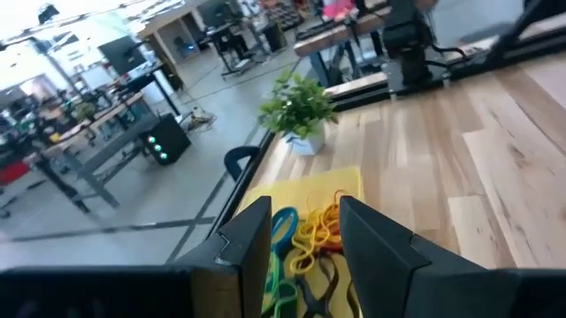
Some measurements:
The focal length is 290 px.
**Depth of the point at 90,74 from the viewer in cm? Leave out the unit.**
366

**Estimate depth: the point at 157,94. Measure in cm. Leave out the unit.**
435

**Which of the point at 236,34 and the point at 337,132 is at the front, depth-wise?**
point at 337,132

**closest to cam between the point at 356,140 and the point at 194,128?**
point at 356,140

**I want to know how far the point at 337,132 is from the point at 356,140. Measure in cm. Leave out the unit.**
7

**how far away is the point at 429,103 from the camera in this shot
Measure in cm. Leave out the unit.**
57

